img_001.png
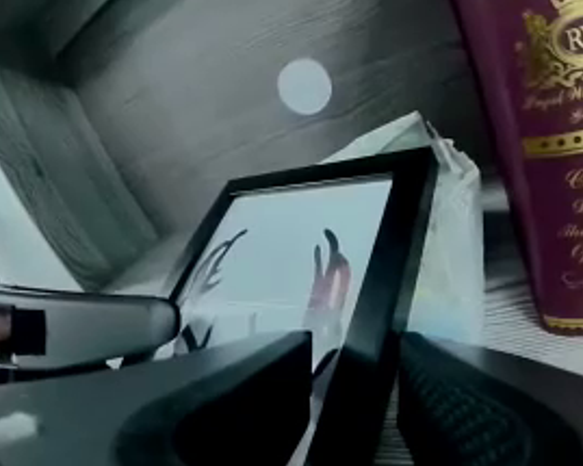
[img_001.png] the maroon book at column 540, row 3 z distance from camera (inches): 1.9
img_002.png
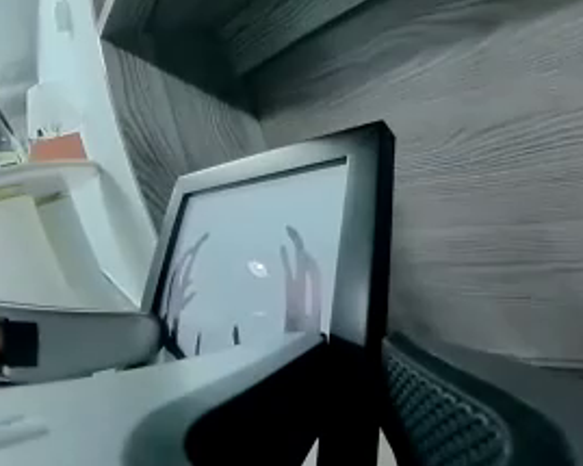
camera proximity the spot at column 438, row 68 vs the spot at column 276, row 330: spot at column 276, row 330
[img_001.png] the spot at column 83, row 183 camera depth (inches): 15.5
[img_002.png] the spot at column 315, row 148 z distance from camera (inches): 5.4
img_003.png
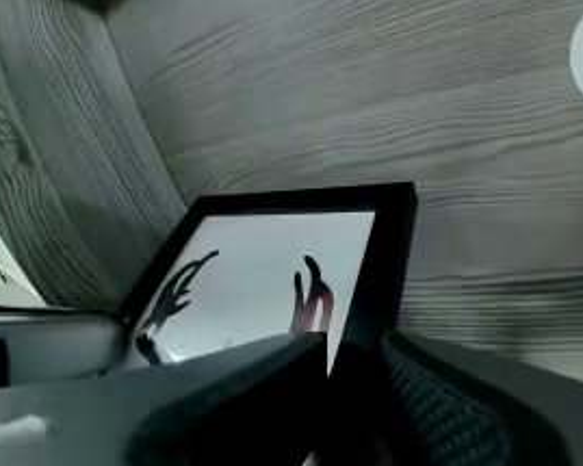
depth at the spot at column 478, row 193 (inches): 5.8
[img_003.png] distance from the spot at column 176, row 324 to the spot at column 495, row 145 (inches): 6.9
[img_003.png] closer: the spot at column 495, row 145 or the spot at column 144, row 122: spot at column 495, row 145
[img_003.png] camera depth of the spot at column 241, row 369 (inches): 3.3
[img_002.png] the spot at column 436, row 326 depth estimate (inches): 10.3
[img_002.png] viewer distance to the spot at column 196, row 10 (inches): 9.1
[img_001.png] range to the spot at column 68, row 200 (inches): 14.8
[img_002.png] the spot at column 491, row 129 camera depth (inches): 6.4
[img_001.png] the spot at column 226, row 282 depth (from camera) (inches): 6.3
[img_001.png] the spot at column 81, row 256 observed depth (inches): 15.2
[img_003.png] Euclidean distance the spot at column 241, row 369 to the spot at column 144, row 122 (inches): 9.2
